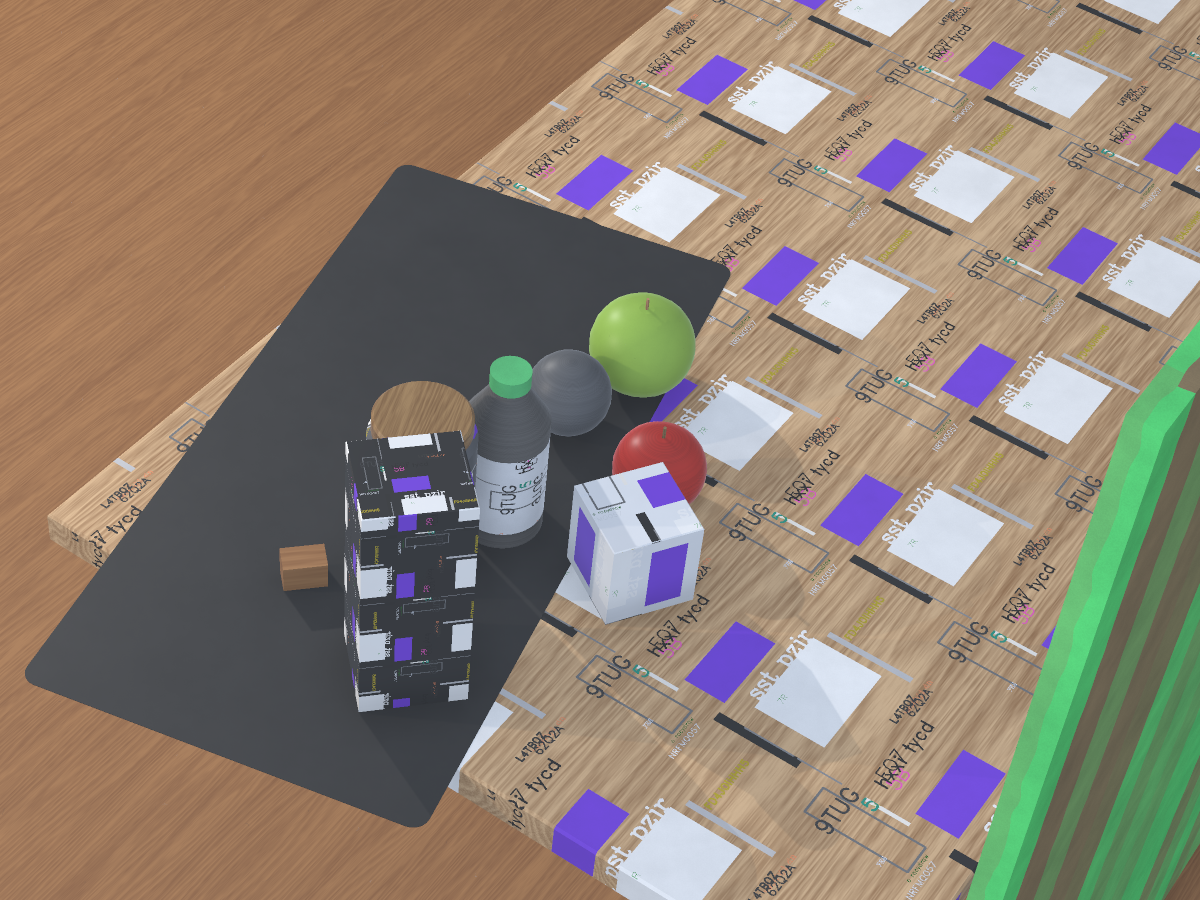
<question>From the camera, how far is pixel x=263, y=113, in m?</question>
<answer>3.10 m</answer>
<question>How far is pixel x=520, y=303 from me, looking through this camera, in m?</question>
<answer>2.00 m</answer>
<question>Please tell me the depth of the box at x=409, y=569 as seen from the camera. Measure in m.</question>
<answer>1.60 m</answer>
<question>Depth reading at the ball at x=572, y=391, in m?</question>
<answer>1.85 m</answer>
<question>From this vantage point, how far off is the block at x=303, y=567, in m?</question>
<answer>1.76 m</answer>
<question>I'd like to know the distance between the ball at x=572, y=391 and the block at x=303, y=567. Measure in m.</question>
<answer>0.25 m</answer>
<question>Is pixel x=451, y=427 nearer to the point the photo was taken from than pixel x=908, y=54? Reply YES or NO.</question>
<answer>YES</answer>
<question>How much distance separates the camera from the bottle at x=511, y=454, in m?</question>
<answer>1.74 m</answer>
